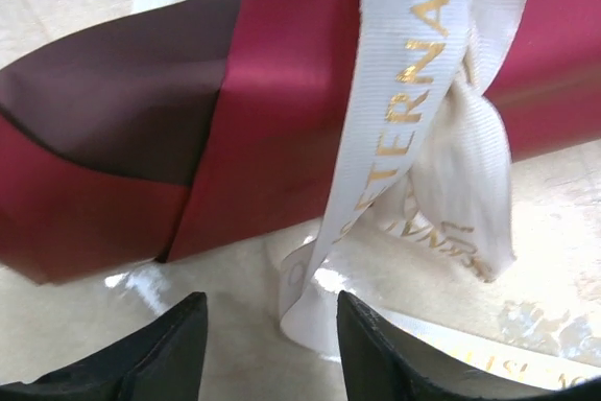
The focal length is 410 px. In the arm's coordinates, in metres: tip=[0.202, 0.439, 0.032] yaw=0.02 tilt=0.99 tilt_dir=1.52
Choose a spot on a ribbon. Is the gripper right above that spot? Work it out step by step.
Ribbon: at (424, 150)
Where the gripper would land: (267, 300)
Gap right in the image ~ 0.034 m
Gap up in the image ~ 0.038 m
Image right, in the arm's axes = (cos(yaw), sin(yaw)) = (cos(0.02), sin(0.02)) = (1.000, 0.020)
Image up, in the arm's axes = (-sin(yaw), cos(yaw)) = (-0.020, 1.000)
Move = gap right * image right + gap up * image up = 0.034 * (1.000, 0.020) + 0.038 * (-0.020, 1.000) = (0.033, 0.039) m
Goal = tip + move = (0.202, 0.439) + (0.033, 0.039) = (0.235, 0.478) m
Distance to move = sqrt(0.033**2 + 0.039**2) = 0.051 m
Lined up (within 0.02 m)? 0.051 >= 0.02, so no
